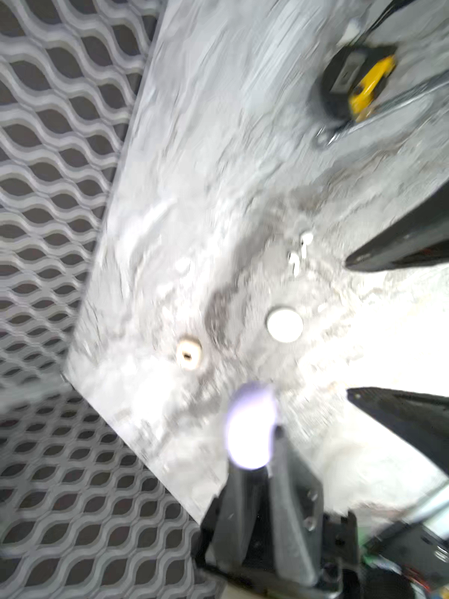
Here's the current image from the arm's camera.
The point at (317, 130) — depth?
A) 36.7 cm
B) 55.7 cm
A
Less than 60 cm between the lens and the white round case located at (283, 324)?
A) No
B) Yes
B
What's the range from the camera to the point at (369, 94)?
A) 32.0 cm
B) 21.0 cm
A
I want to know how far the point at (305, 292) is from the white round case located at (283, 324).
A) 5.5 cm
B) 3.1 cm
A
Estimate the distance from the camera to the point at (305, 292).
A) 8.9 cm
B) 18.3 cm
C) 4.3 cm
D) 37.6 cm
D
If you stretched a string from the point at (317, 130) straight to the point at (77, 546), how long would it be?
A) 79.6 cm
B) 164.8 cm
A
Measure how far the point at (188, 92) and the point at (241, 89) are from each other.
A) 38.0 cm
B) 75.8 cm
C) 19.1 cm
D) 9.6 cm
D
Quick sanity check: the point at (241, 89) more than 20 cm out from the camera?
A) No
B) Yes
B
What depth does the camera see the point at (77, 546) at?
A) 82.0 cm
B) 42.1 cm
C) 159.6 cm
B
